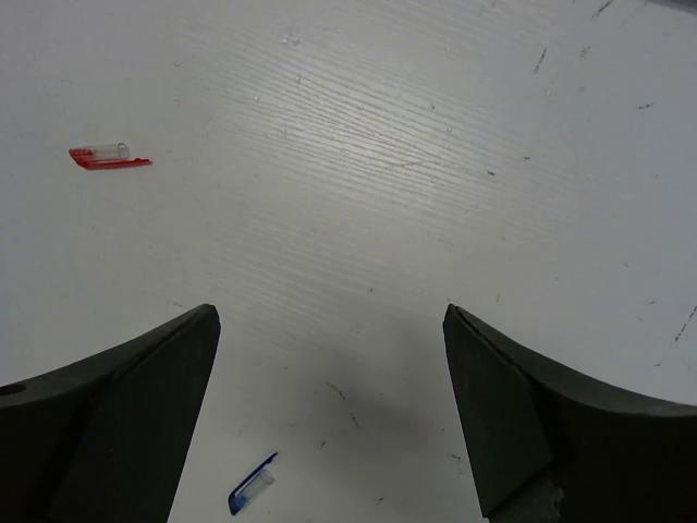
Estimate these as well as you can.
- the blue pen left or right of hand: left
- the blue pen camera range: 27.7 cm
